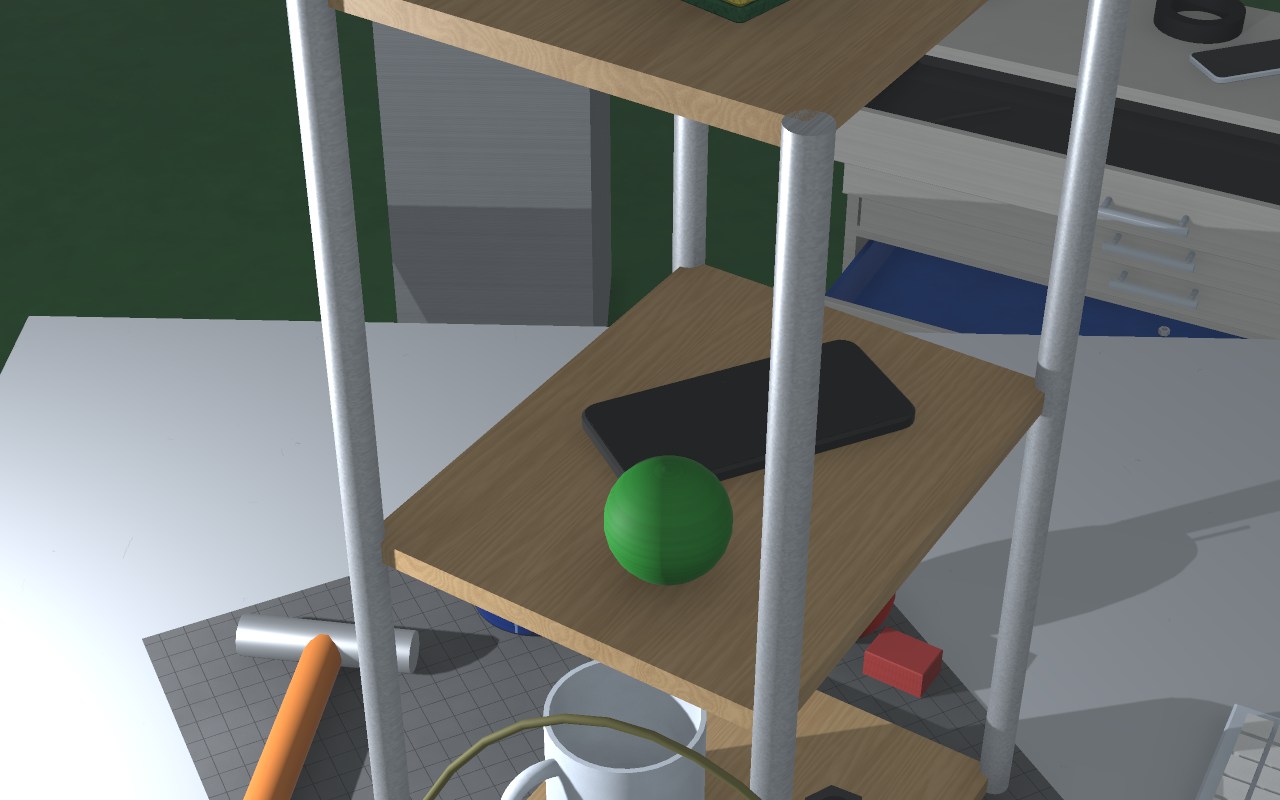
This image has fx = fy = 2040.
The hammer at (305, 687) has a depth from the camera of 1.2 m.
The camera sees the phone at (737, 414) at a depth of 1.0 m.
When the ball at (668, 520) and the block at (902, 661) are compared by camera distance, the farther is the block.
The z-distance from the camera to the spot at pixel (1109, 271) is 2.6 m.
